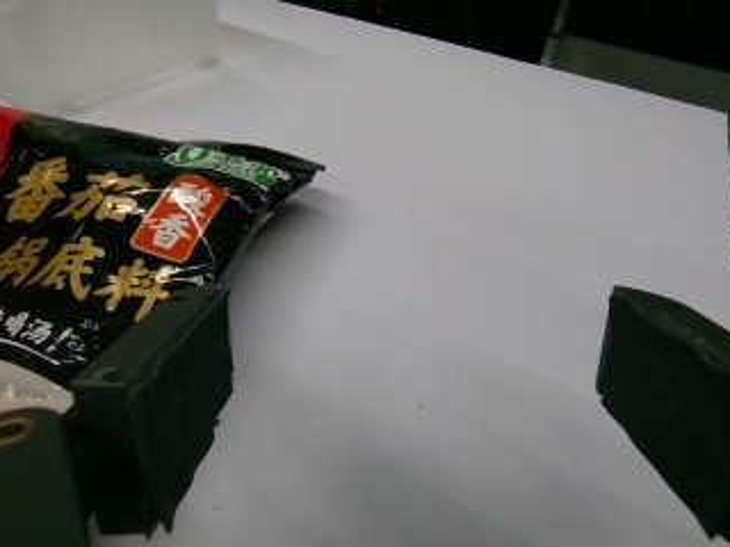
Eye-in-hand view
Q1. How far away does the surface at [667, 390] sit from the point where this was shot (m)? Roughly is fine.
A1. I'd estimate 0.08 m.

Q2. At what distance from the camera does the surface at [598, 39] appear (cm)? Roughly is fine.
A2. About 152 cm from the camera.

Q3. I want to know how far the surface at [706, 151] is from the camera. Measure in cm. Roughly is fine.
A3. The depth is 28 cm.

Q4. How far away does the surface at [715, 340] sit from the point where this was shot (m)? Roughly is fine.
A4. The surface at [715, 340] sits about 0.07 m away.

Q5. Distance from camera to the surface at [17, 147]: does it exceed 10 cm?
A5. Yes.

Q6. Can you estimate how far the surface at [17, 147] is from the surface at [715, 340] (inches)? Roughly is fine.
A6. Straight line: 8 in.

